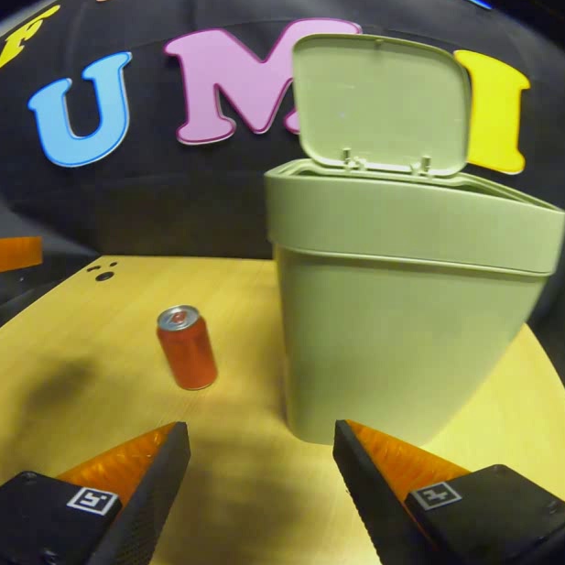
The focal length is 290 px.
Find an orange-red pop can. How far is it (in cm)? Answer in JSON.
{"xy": [187, 347], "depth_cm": 33.8}
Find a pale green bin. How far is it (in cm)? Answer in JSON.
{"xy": [403, 314], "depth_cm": 16.3}
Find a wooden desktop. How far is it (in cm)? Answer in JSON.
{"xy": [81, 396], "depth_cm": 37.1}
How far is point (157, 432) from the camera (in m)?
0.12
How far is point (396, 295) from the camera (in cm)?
15.8
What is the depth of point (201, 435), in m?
0.32
